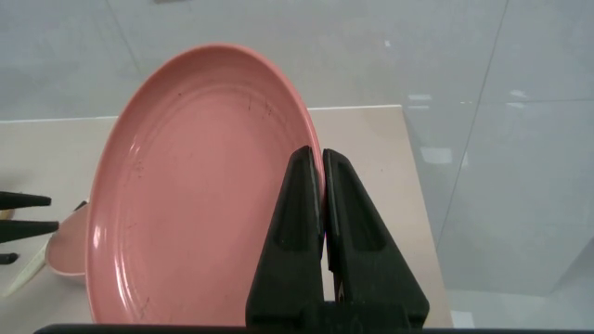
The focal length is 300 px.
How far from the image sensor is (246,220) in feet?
0.510

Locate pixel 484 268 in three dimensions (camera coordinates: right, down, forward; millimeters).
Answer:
(640, 352, 1038)

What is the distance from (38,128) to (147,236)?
39.06 inches

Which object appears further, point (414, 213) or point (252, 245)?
point (414, 213)

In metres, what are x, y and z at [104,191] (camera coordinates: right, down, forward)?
(-0.129, 0.018, 0.203)

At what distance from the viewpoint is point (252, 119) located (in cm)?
16.0

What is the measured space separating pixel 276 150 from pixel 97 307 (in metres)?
0.142

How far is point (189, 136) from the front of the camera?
18.5cm

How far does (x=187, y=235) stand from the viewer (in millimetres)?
175

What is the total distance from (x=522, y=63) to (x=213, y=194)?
68.9cm

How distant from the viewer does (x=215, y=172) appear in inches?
6.78

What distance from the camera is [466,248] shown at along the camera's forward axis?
98.3 centimetres

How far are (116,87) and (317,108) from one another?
0.525 meters

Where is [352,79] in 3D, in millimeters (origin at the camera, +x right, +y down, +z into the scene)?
(122, -191, 676)

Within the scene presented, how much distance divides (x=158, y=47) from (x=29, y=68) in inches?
15.46

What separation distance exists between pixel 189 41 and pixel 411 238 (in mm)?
600

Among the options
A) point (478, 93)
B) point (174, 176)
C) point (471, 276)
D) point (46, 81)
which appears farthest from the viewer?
point (471, 276)

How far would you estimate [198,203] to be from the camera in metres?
0.175

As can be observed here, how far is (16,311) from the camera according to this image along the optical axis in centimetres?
43.2

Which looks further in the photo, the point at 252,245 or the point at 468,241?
the point at 468,241

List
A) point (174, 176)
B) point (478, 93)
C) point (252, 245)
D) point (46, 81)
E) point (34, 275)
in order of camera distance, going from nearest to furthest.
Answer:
point (252, 245) < point (174, 176) < point (34, 275) < point (478, 93) < point (46, 81)

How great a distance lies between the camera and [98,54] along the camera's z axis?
2.402 ft
